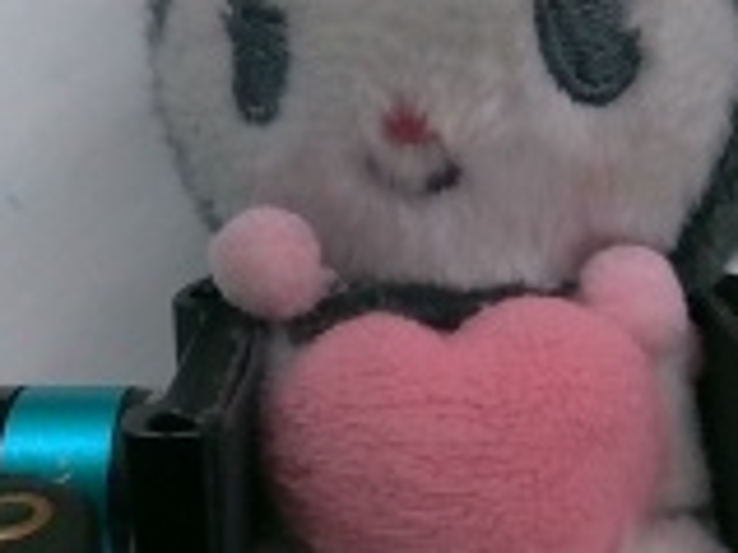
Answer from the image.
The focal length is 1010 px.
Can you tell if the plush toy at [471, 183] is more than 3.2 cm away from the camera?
yep

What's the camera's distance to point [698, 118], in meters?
0.069 m

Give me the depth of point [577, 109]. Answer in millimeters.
67 mm

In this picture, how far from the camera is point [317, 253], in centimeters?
7.5 cm

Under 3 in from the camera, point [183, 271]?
nope

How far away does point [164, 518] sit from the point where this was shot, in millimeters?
71 mm

